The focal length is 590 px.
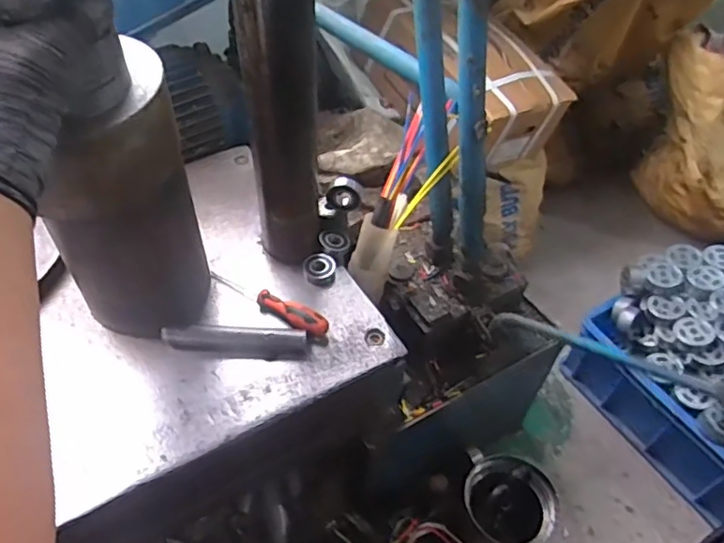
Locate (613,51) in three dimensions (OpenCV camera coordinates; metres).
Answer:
(0.466, -0.411, 1.172)

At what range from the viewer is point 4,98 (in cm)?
31.4

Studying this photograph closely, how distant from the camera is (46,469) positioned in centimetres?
25.9

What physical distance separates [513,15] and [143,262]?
3.291ft

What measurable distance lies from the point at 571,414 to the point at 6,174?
0.98m

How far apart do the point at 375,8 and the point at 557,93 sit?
37.5cm

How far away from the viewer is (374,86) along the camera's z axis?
1211 mm

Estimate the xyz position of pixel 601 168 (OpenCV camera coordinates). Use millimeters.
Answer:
(571, -246, 1496)

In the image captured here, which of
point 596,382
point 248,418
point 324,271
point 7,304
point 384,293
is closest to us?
point 7,304

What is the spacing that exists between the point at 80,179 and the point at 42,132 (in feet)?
0.24

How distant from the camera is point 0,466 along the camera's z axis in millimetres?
223

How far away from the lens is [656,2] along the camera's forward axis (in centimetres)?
107.0

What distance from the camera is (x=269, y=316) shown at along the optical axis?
0.61m

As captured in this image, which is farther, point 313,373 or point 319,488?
point 319,488

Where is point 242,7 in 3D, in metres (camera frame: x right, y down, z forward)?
(-0.092, -0.199, 0.449)

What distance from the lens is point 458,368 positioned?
830 millimetres

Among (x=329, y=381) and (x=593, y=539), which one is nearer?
(x=329, y=381)

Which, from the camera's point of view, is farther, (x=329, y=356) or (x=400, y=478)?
(x=400, y=478)

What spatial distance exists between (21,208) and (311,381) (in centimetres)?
31.4

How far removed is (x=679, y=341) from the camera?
0.96 metres

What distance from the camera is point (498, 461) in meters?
0.81

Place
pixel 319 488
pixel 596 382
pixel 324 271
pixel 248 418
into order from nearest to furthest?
pixel 248 418 < pixel 324 271 < pixel 319 488 < pixel 596 382

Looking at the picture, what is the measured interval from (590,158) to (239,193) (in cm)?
102.7
